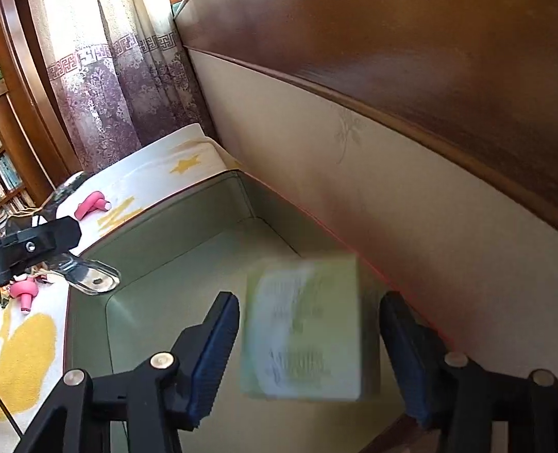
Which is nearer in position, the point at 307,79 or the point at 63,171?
the point at 307,79

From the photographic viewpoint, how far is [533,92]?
46 millimetres

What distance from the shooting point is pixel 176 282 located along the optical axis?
0.865 ft

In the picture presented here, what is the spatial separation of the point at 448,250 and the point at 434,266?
0.058 ft

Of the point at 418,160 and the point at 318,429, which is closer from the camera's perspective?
the point at 418,160

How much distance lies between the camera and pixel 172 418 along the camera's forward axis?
64 mm

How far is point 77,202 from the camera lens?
21.28 inches

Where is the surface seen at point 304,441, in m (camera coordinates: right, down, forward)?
(0.011, 0.114, 0.138)

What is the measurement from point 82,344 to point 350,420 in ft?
0.585

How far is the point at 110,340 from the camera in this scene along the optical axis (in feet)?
0.752

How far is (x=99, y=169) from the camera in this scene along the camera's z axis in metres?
0.837

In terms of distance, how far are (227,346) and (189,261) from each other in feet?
0.623

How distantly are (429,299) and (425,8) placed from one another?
137 mm

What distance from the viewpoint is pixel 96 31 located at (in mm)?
673

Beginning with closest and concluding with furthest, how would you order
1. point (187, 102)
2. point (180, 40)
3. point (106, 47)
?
point (106, 47) < point (180, 40) < point (187, 102)

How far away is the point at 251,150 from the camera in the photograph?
486 millimetres

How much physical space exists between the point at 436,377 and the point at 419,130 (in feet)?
0.247

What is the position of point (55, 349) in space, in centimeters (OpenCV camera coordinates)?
(-22.8, 12.4, 24.2)

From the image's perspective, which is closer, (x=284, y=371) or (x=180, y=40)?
(x=284, y=371)

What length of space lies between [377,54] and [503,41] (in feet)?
0.167

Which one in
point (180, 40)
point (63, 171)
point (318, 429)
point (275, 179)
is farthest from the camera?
point (63, 171)

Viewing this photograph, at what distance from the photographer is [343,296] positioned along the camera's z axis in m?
0.099

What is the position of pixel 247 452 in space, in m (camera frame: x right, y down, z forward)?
(-0.020, 0.124, 0.141)
